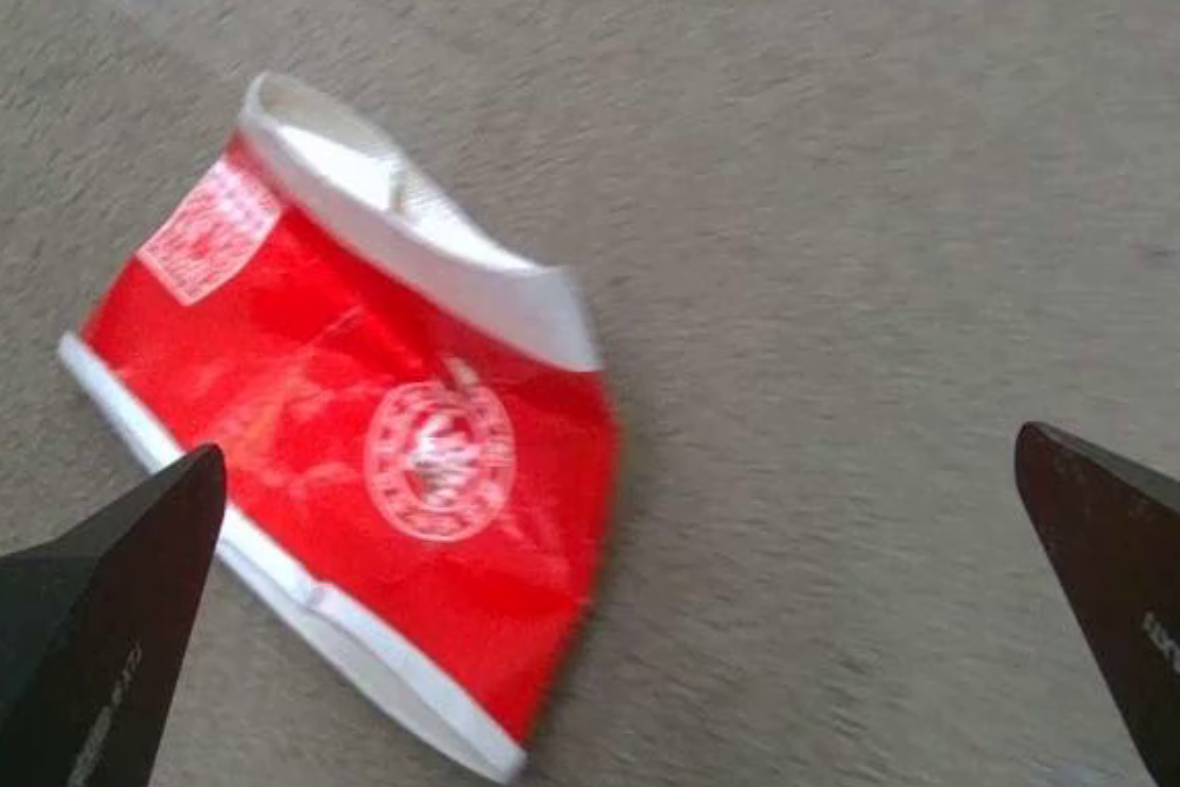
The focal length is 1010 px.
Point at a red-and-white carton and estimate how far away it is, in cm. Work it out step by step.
Pixel: (362, 436)
Edge pixels: (146, 241), (595, 583)
Size in the image = sqrt((595 - 146)**2 + (583 - 241)**2) = 564 px
Real size ~ 15.7 cm
Depth = focal length * real size / size in the image = 1010 * 15.7 / 564 = 28.1 cm
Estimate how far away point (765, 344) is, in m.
0.30
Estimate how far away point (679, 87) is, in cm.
34.4
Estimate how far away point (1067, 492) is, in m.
0.12
